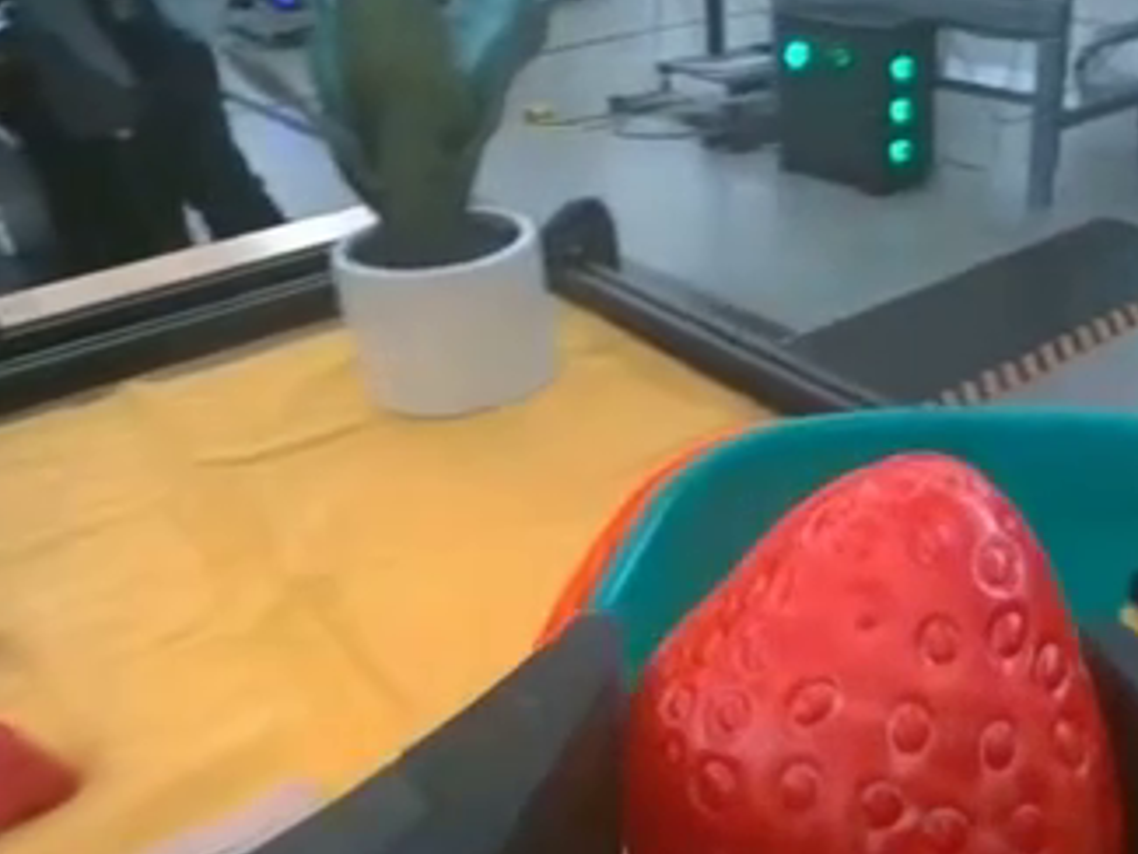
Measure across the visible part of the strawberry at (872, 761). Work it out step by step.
Real size ~ 4.0 cm
Edges: (629, 843), (1091, 689)
Size in pixels = sqrt((1091 - 629)**2 + (843 - 689)**2) = 487 px
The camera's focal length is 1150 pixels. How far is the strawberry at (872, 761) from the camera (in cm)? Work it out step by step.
Distance = focal length * real size / size in pixels = 1150 * 4.0 / 487 = 9.4 cm
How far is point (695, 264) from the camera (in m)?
3.01
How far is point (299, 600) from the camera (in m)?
0.43
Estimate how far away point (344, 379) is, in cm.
58.9
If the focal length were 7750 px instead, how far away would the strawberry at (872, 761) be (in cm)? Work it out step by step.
Distance = focal length * real size / size in pixels = 7750 * 4.0 / 487 = 63.7 cm
